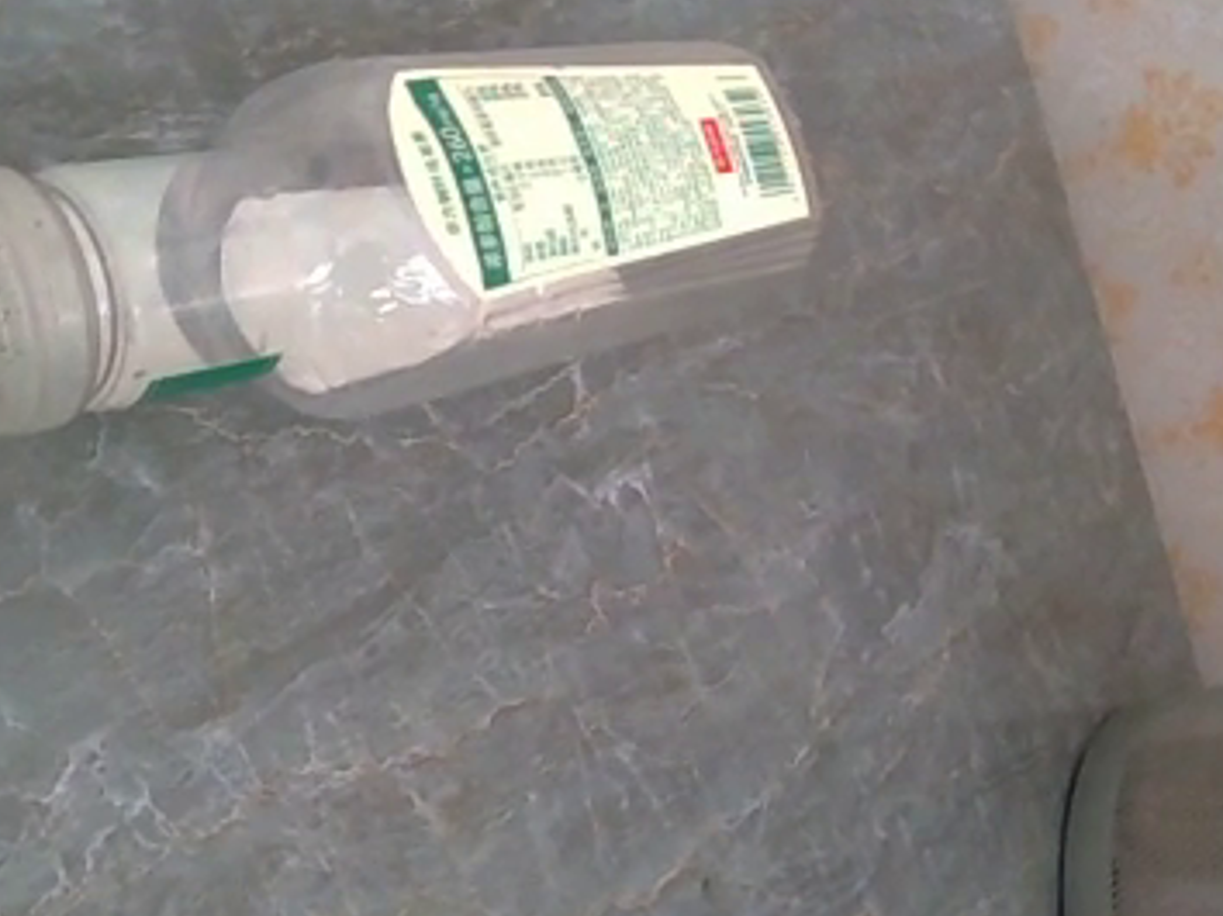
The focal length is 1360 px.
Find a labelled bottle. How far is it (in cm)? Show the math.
Location: (402, 229)
Opposite edges: (293, 77), (387, 410)
Size in pixels = √((387 - 293)² + (410 - 77)²) = 346 px
Real size ≈ 6.2 cm
Distance from the camera = focal length × real size / size in pixels = 1360 × 6.2 / 346 = 24.4 cm
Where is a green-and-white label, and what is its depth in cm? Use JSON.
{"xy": [547, 178], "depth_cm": 25.3}
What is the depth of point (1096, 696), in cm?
50.6
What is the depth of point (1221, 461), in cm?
62.4
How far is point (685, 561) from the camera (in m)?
0.359
